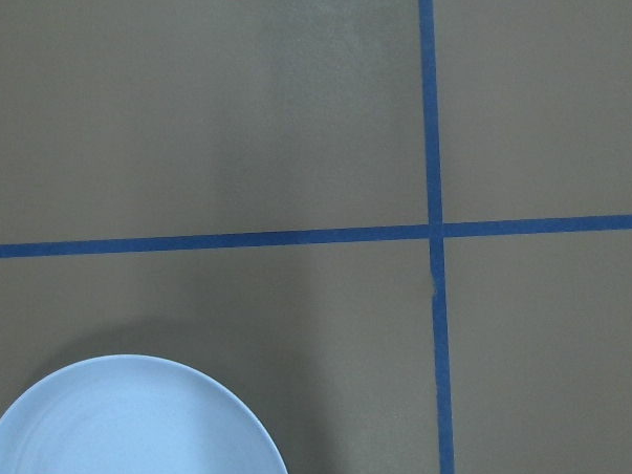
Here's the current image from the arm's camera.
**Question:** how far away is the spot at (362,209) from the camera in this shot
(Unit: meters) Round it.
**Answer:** Approx. 0.35 meters.

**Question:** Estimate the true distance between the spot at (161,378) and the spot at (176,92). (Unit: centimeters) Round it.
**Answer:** Approx. 21 centimeters.

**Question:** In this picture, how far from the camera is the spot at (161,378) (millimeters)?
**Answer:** Approx. 343 millimeters.

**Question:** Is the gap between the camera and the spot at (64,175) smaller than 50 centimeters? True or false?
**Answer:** True.

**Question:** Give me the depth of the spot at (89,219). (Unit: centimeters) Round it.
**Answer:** Approx. 36 centimeters.

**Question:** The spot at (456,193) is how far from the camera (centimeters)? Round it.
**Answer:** Approx. 35 centimeters.

